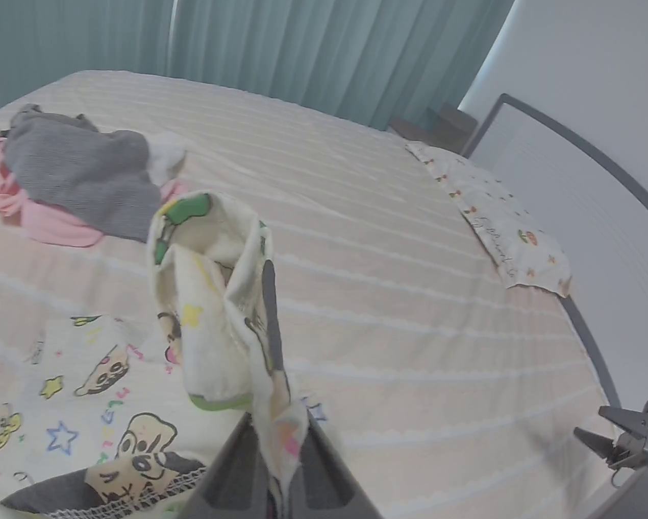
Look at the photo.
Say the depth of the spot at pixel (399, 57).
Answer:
around 49.0 inches
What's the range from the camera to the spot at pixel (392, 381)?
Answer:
around 12.3 inches
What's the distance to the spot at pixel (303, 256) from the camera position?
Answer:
around 15.8 inches
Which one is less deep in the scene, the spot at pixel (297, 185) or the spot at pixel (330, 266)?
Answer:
the spot at pixel (330, 266)
